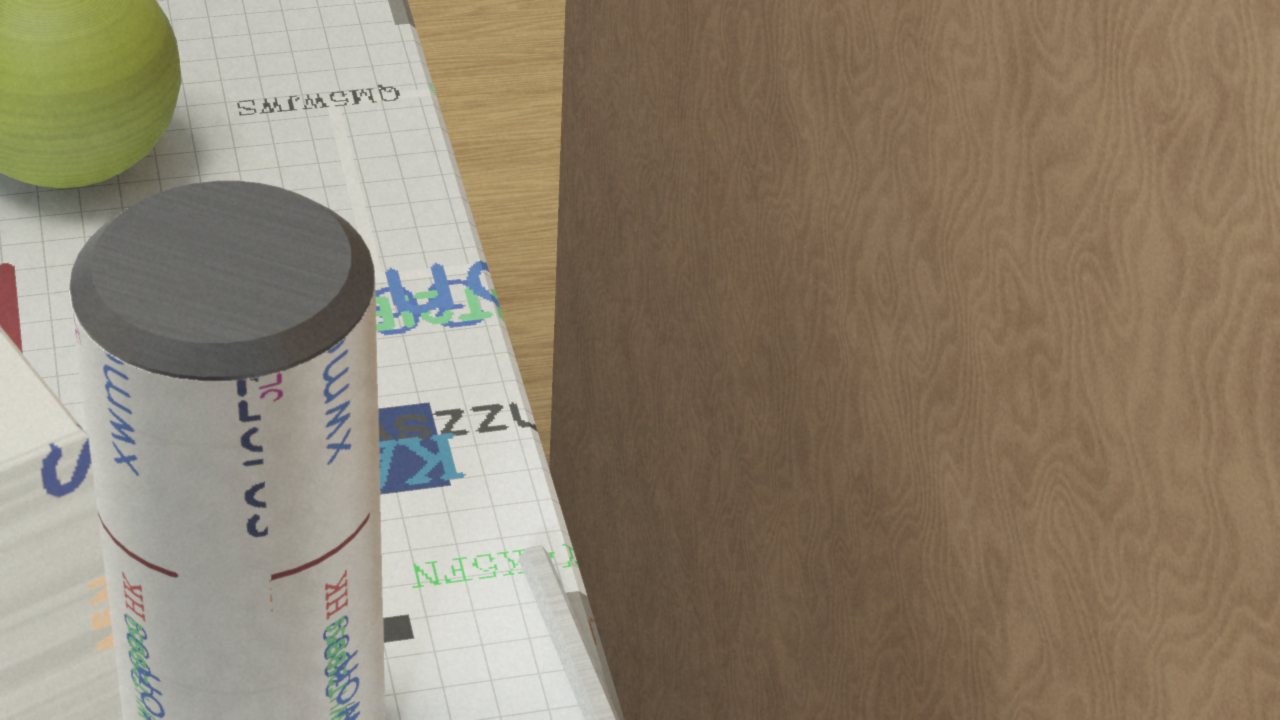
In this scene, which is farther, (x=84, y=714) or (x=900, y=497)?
(x=900, y=497)

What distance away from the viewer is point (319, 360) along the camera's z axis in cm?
45.3

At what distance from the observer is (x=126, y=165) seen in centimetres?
68.0

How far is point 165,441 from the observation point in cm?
45.7

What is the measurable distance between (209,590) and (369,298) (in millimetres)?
63

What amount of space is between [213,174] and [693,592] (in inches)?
20.90

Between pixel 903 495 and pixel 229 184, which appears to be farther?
pixel 903 495

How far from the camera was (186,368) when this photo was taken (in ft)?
1.462

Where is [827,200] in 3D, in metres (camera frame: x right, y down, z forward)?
(0.064, -0.054, 0.907)

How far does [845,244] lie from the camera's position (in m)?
0.892

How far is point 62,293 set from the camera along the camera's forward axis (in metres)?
0.660

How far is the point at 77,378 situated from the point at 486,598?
122mm

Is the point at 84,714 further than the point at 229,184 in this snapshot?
No

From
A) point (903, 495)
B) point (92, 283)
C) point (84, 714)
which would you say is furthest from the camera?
point (903, 495)

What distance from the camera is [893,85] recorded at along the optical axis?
32.31 inches

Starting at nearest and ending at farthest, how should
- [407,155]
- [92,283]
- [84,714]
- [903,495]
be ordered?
[84,714]
[92,283]
[407,155]
[903,495]

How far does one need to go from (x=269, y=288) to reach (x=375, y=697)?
0.348ft

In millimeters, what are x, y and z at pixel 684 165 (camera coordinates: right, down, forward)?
(19, -81, 1108)

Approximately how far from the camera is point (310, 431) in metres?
0.461

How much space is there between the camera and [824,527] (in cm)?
96.0

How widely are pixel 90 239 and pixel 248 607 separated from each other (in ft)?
0.238

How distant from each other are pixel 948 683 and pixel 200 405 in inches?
17.10

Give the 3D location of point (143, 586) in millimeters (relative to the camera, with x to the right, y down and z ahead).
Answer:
(-91, 41, 485)
